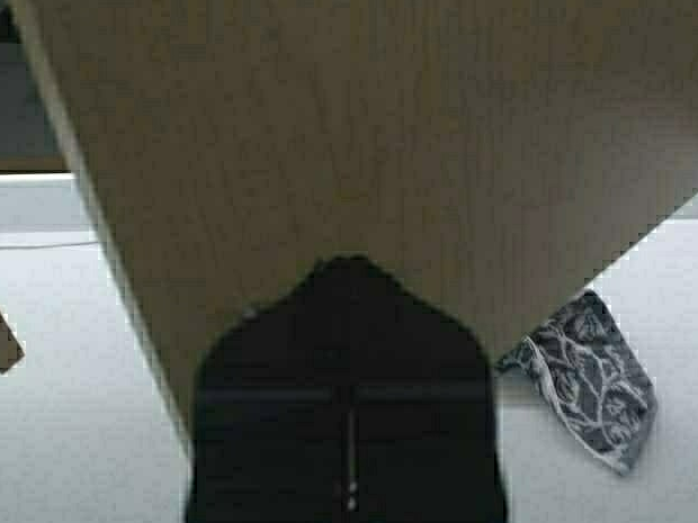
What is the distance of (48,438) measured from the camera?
798 mm

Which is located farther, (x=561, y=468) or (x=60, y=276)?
(x=60, y=276)

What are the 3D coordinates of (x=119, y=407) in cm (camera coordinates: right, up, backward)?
(-25.1, -16.1, -81.5)

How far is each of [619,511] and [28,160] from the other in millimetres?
587

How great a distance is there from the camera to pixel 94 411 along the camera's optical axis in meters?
0.82

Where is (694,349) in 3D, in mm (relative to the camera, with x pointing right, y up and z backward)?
(372, -95, -772)

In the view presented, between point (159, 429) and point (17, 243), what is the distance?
0.43 meters

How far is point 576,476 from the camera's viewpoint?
0.69 meters

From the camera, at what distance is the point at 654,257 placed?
87.9 centimetres

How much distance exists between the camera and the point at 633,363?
0.75 metres

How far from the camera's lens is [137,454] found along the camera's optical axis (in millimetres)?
768

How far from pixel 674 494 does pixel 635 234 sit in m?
0.32

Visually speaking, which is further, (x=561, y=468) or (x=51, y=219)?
(x=51, y=219)

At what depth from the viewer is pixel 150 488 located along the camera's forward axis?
2.417 ft

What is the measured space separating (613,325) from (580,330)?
46mm

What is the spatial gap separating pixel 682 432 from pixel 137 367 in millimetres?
590

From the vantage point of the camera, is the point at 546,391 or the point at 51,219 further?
the point at 51,219

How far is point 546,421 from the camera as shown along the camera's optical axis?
0.73 meters

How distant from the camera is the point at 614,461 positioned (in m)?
0.68

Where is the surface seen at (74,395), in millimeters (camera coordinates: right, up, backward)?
(-307, -151, -837)

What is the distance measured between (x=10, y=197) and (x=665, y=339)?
0.87 m
